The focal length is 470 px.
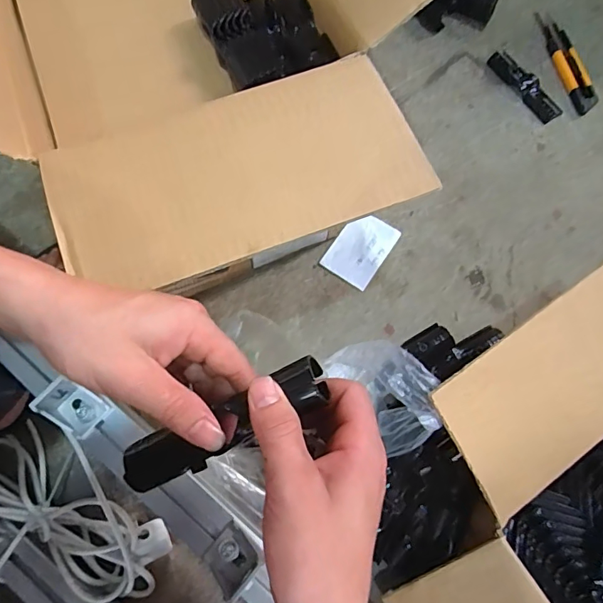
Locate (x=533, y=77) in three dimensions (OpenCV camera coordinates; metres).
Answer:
(0.335, -0.323, 0.682)

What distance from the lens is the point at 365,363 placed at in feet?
1.483

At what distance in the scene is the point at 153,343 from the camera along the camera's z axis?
25.6 centimetres

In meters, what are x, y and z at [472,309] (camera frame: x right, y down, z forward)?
(0.214, 0.011, 0.594)

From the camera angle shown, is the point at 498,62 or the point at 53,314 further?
the point at 498,62

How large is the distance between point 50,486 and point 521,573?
475mm

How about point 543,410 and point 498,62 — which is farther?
point 498,62

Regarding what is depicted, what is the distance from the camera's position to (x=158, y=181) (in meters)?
0.344

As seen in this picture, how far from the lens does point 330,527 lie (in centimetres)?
22.3

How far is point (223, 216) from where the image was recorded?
32.6cm

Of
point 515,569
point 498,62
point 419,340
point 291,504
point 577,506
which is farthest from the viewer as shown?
point 498,62

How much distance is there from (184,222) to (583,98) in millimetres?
637

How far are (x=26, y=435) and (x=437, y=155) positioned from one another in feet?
2.095

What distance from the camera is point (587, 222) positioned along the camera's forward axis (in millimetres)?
627

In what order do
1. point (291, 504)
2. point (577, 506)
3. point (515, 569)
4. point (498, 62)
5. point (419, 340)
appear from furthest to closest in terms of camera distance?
point (498, 62)
point (419, 340)
point (577, 506)
point (515, 569)
point (291, 504)

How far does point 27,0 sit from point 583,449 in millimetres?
701

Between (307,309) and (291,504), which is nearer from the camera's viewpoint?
(291,504)

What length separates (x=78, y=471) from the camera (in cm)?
54.1

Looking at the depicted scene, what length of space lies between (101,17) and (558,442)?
1.995 ft

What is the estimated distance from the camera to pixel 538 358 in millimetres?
393

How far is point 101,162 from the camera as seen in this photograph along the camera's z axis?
35.1 centimetres

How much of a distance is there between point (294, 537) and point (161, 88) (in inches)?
17.50

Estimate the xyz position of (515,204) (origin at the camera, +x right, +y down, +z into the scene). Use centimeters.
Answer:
(29.0, -13.1, 64.2)
